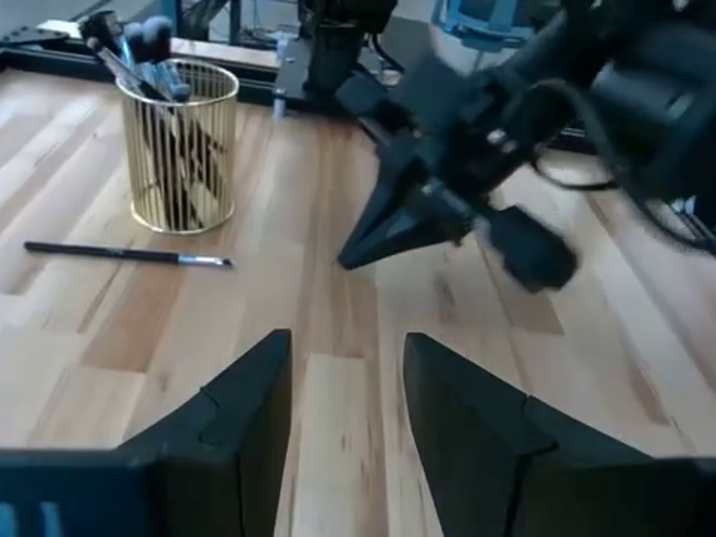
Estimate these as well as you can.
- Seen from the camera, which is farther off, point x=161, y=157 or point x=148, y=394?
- Point x=161, y=157
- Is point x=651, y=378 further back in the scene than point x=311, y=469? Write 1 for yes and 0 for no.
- 1
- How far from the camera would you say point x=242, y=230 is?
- ~37.1 centimetres
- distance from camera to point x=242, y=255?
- ~34.8 centimetres
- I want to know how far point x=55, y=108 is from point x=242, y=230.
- ~27.0 centimetres
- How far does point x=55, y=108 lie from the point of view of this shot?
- ~46.2 centimetres
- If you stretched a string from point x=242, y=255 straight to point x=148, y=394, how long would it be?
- ~12.8 centimetres
